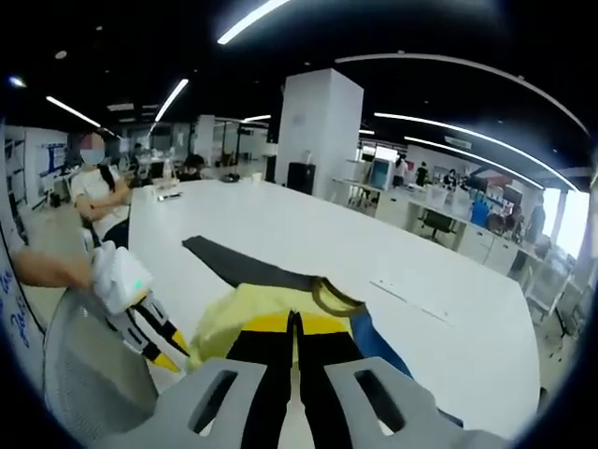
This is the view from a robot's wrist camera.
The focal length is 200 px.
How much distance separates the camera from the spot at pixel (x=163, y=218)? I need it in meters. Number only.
0.76
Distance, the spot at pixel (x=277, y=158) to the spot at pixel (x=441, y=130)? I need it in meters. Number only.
4.88
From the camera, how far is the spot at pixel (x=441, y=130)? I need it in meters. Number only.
4.12
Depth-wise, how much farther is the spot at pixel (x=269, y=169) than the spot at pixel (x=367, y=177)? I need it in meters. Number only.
1.20
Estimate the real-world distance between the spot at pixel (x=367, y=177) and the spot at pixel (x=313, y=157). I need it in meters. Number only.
0.89
